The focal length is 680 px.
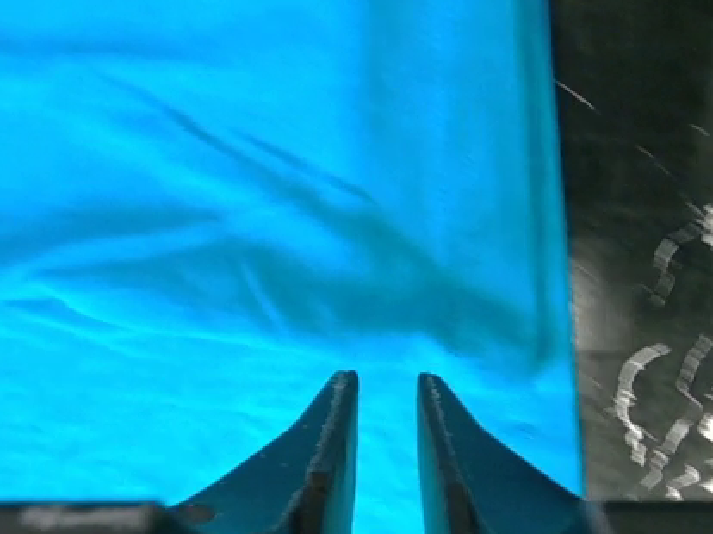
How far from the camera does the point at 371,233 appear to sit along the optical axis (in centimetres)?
18.4

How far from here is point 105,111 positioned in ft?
0.630

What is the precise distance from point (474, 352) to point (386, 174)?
2.19 inches

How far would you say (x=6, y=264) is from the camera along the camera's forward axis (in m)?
0.219

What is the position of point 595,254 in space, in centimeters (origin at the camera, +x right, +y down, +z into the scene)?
(6.1, -0.3, 17.0)

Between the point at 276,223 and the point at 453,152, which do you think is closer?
the point at 453,152

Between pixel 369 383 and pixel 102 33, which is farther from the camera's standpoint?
pixel 369 383

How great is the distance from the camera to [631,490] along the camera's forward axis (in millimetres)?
196

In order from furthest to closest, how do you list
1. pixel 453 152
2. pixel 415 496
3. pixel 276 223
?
pixel 415 496
pixel 276 223
pixel 453 152

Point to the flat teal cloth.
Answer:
(179, 140)

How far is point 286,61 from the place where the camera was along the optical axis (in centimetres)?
17.0

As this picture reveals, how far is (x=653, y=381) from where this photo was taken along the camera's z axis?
0.589 feet

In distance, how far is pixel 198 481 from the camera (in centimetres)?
24.4

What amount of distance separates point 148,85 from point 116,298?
2.65 inches

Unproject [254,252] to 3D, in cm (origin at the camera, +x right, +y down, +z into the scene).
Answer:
(-2.9, -0.4, 19.7)

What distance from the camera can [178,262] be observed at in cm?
20.4

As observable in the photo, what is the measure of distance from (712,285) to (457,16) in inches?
3.58

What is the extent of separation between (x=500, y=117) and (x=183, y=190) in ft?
0.298
